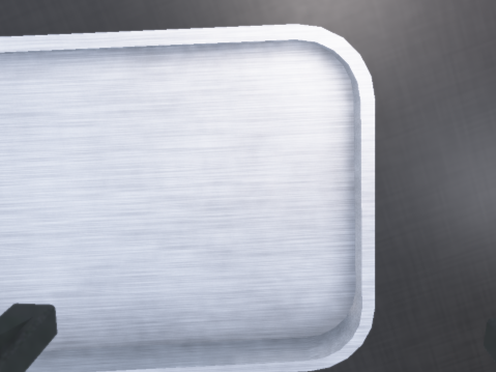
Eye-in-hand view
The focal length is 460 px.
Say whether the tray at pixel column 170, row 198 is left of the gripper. Yep.
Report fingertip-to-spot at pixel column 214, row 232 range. Approx. 12.7 cm.
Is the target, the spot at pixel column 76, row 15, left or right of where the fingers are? Left.
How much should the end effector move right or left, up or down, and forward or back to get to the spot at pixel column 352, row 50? Right 3.2 cm, up 7.0 cm, forward 10.0 cm.
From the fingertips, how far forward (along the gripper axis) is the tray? Approx. 12.0 cm.
